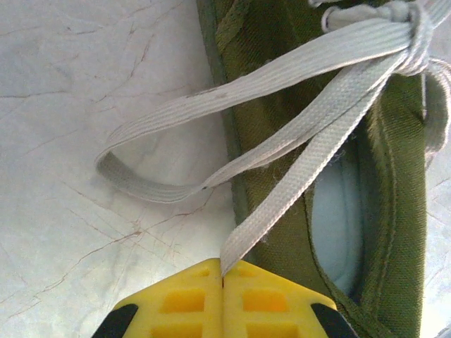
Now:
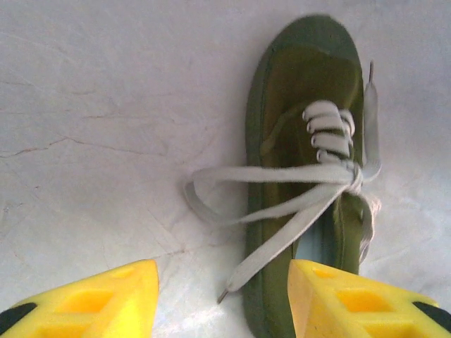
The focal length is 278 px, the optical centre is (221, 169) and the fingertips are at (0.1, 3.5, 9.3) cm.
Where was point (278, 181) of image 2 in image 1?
[257, 95]
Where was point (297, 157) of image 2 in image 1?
[286, 35]
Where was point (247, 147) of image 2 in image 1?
[206, 45]
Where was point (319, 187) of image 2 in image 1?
[340, 81]
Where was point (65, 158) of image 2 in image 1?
out of view
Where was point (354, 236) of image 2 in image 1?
[414, 161]
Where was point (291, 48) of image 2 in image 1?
out of view
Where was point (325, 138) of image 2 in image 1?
out of view
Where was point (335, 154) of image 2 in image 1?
[361, 2]
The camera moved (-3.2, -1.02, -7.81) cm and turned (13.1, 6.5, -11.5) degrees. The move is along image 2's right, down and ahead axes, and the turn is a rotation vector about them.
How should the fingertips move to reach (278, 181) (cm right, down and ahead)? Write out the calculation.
In image 1: (257, 95)
Lens distortion: small
Corrected for the turn = (257, 95) rotated by (-13.1, -6.5, 11.5) degrees = (232, 165)
Disparity in x = 232 - 278 = -46 px
Pixels from centre = 232 - 221 = 11 px
Depth = (focal length * move right - pixels from centre * move ahead) / disparity = (278 * (-3.2) - 11 * (-7.81)) / (-46) = (-889.6 - (-85.91)) / (-46) = -803.69 / (-46) = 17.5 cm
Right of the camera = (x - centre x) * depth / focal length = (278 - 221) * 17.5 / 278 = 3.6 cm
Down from the camera = (y - centre y) * depth / focal length = (181 - 169) * 17.5 / 278 = 0.8 cm
From the fingertips = (right, down, depth) - fingertips = (3.6, 0.8, 17.5) - (0.1, 3.5, 9.3) = (3.5, -2.7, 8.2) cm
If I closed now, would that point be between the fingertips? no
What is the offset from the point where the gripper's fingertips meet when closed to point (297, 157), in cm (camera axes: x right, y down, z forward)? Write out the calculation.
In image 1: (286, 35)
Lens distortion: small
Corrected for the turn = (286, 35) rotated by (-13.1, -6.5, 11.5) degrees = (267, 119)
Disparity in y = 119 - 157 = -38 px
Pixels from centre = 119 - 169 = -50 px
Depth = (focal length * move down - pixels from centre * move ahead) / disparity = (278 * (-1.02) - (-50) * (-7.81)) / (-38) = (-283.56 - 390.5) / (-38) = -674.06 / (-38) = 17.7 cm
Right of the camera = (x - centre x) * depth / focal length = (297 - 221) * 17.7 / 278 = 4.8 cm
Down from the camera = (y - centre y) * depth / focal length = (157 - 169) * 17.7 / 278 = -0.8 cm
From the fingertips = (right, down, depth) - fingertips = (4.8, -0.8, 17.7) - (0.1, 3.5, 9.3) = (4.7, -4.3, 8.4) cm
If I closed now, would that point be between the fingertips? no
